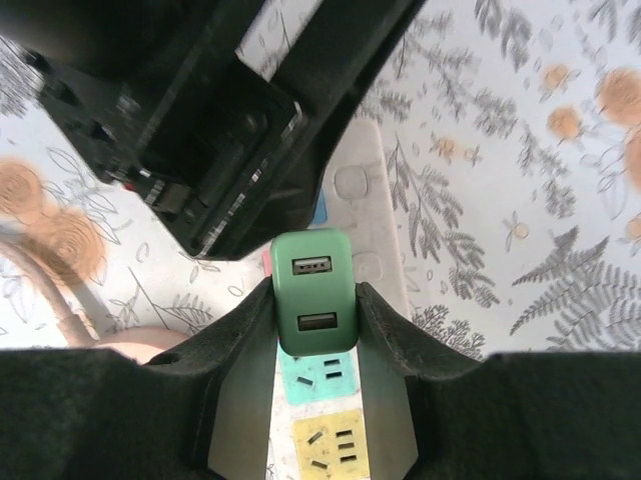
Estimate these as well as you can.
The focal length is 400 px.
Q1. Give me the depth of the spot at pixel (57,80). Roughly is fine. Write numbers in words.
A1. four inches

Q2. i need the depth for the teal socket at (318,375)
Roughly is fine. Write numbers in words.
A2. seven inches

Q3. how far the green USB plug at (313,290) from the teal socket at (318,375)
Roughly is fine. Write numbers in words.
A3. three inches

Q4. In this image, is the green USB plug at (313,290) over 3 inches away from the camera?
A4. yes

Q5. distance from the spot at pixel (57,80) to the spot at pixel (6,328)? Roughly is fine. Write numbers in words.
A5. seven inches

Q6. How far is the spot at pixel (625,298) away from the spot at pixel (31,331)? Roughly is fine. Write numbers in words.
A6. thirteen inches

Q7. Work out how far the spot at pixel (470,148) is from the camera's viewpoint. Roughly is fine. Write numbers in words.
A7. nine inches

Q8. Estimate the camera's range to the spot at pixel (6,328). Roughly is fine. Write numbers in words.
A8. eight inches

